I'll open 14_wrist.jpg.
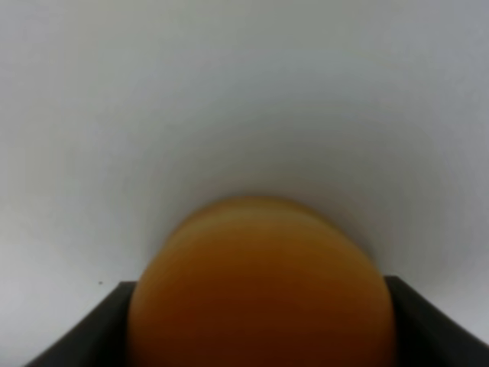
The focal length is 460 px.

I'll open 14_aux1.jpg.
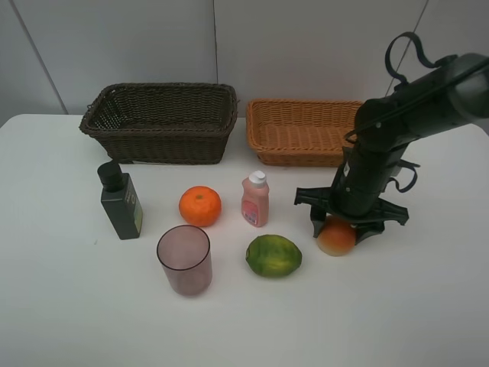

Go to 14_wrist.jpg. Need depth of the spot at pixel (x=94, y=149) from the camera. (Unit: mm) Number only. 124
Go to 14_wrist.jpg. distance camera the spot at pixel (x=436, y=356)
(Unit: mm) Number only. 99
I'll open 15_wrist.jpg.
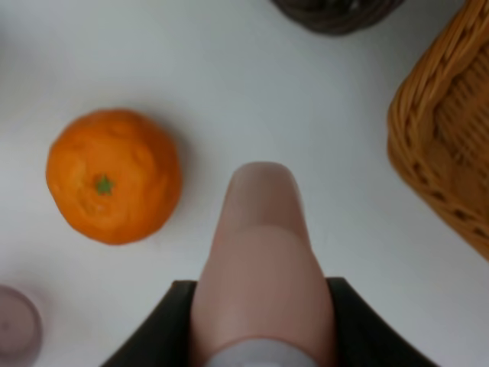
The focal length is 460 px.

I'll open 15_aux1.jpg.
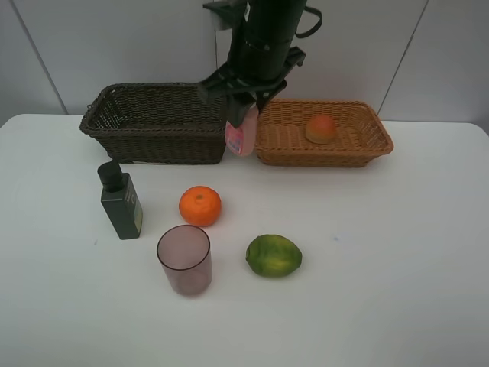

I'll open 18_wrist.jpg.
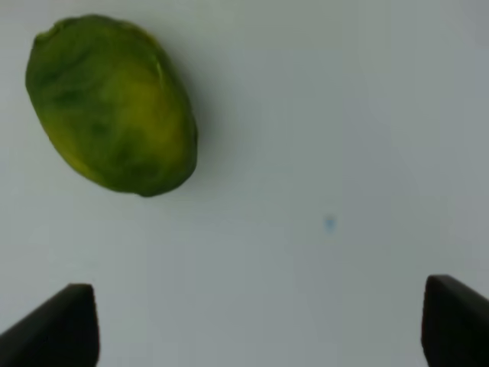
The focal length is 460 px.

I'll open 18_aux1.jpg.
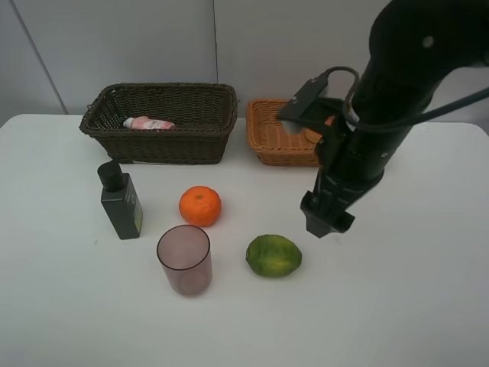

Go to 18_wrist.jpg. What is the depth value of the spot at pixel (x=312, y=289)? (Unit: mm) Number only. 272
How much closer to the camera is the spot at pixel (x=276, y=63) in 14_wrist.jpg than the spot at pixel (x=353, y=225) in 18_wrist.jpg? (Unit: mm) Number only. 150
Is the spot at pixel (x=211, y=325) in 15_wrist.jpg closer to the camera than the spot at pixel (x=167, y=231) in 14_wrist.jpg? yes
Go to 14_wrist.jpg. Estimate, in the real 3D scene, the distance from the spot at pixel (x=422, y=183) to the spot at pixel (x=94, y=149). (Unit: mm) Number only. 88
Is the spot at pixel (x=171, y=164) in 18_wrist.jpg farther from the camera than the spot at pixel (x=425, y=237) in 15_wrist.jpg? no
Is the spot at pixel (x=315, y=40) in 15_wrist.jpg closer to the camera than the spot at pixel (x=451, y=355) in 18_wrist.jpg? no
